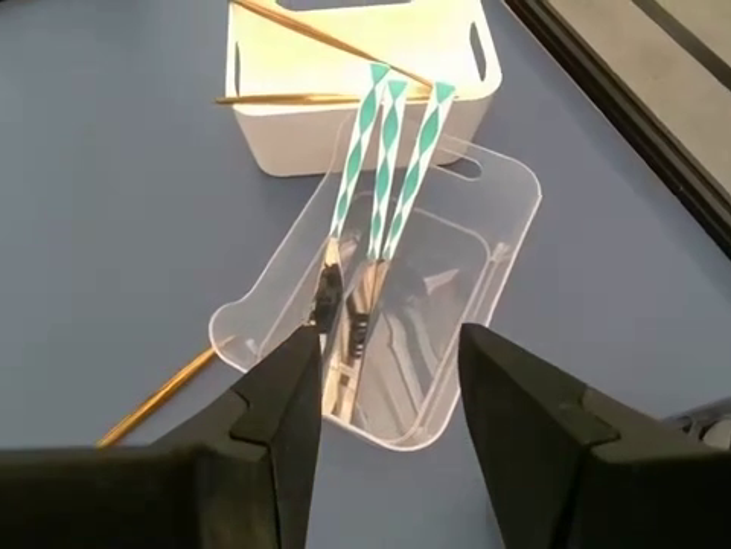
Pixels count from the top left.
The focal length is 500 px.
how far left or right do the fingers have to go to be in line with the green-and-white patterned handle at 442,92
right: 5.5 cm
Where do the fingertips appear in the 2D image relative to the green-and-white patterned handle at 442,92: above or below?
below
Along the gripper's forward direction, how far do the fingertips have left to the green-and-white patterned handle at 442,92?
24.1 cm
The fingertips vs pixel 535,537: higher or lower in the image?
higher
